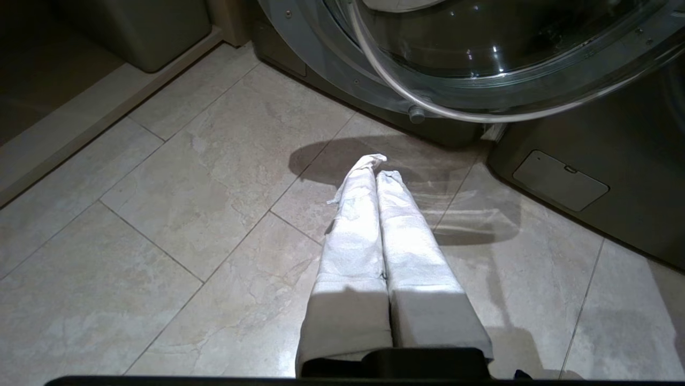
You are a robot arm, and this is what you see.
Going straight from the pale tiled floor at column 160, row 230 to point column 570, row 318 covers 0.887 m.
In this image, the depth of point column 316, row 214 is roughly 0.805 m.
Point column 257, row 225 lies at roughly 0.785 m from the camera.
The pale tiled floor at column 160, row 230 appears at a camera distance of 0.768 m.
Measured from the camera, point column 157, row 284 is 0.713 m away.
